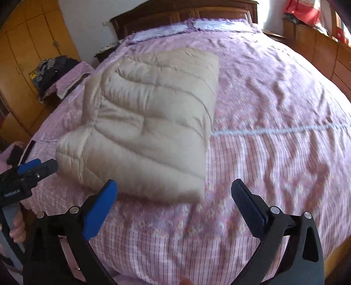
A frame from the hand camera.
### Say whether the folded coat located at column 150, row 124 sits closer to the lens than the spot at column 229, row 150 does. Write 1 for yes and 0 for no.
1

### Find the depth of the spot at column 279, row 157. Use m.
0.169 meters

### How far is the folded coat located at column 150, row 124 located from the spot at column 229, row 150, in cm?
12.3 centimeters

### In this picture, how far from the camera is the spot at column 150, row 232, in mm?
147 millimeters

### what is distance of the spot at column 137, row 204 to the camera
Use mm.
174 millimeters

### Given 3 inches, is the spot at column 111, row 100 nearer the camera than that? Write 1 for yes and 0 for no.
0

